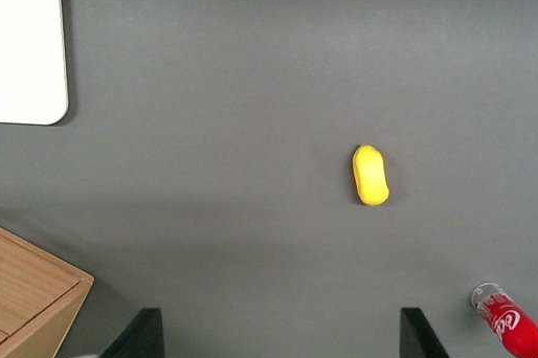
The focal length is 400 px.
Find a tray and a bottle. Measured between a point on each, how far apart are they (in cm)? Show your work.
Tray: at (9, 25), depth ≈ 54.9 cm
Bottle: at (515, 333), depth ≈ 52.0 cm
Difference in the image plane ≈ 79.4 cm
Depth difference = 54.9 - 52.0 = 2.9 cm
Straight-line distance = √(difference in the image plane² + depth difference²) = √(79.4² + 2.9²) = 79.5 cm
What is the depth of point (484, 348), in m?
0.658
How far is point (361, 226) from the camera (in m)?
0.613
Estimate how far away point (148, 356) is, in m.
0.129
